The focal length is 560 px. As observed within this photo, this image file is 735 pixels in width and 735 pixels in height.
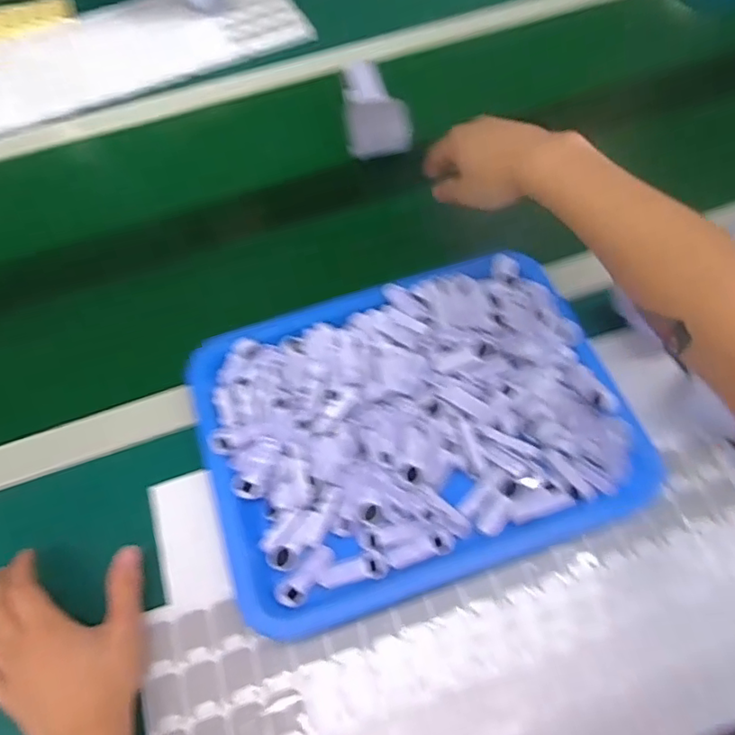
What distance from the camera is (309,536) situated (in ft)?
1.39

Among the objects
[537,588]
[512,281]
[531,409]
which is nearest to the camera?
[537,588]

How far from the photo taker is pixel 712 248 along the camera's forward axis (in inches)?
12.42

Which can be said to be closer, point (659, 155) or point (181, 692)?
point (181, 692)

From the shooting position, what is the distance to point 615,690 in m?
0.36

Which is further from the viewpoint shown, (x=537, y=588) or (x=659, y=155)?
(x=659, y=155)

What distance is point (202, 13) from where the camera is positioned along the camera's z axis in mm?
813

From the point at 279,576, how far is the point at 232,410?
0.459 feet

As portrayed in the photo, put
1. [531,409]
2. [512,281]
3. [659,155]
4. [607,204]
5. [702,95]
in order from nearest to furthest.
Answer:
[607,204]
[531,409]
[512,281]
[659,155]
[702,95]

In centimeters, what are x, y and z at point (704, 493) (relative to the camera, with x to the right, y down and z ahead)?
(26.8, 10.0, 43.3)

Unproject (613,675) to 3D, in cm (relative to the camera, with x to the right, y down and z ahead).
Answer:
(17.1, 21.3, 37.1)

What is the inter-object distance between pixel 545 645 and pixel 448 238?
0.50 meters

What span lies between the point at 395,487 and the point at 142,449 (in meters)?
0.33

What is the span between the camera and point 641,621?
39.1 centimetres

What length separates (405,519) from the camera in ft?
1.41

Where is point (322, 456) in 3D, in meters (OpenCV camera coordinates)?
(-0.036, 0.071, 0.442)

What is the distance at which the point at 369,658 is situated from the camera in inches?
15.35

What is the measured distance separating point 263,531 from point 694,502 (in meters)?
0.34

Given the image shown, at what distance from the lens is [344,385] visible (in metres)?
0.47

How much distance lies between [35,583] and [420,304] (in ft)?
1.21

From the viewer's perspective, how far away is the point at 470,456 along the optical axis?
44.4cm

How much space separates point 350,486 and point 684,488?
26.8cm

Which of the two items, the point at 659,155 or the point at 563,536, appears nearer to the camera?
the point at 563,536
